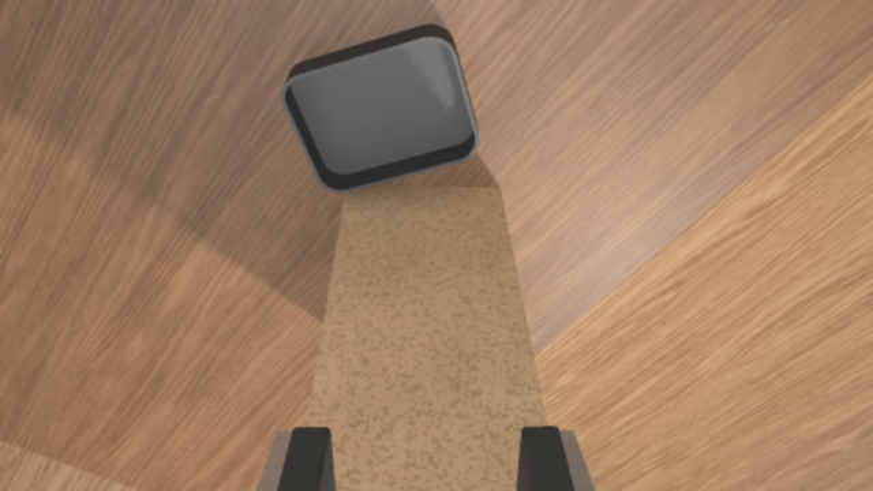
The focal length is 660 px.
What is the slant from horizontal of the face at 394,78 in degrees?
0°
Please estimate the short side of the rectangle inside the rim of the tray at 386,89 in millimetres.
68 millimetres
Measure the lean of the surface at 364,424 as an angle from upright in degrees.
0°
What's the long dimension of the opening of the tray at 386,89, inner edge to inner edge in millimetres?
89 millimetres
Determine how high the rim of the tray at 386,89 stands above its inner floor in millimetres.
18 millimetres
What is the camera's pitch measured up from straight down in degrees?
36°
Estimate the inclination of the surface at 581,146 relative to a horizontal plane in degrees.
0°
